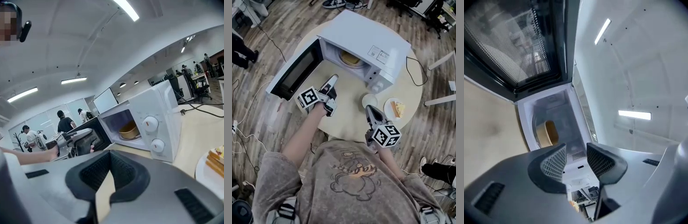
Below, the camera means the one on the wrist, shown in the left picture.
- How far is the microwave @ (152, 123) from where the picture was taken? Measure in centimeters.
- Maybe 15.1 cm.
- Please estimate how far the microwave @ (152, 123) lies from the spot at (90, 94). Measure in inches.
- Estimated: 182.1 in.
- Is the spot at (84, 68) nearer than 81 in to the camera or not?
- nope
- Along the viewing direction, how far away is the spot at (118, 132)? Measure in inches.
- It's 20.8 in away.
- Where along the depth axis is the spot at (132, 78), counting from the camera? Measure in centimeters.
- That's 375.6 cm.
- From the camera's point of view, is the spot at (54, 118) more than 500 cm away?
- nope
